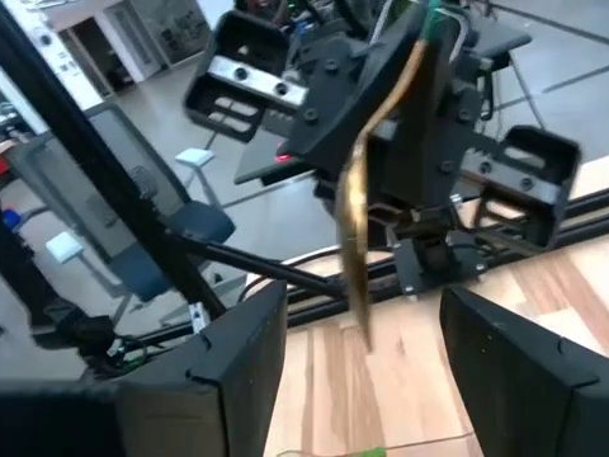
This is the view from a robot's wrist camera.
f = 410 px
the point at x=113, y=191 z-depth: 54 cm.
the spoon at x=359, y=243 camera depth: 13 cm.
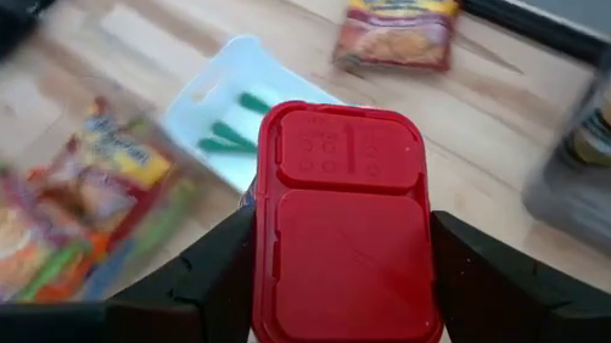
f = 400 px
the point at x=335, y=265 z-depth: 9 cm.
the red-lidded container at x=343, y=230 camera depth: 10 cm.
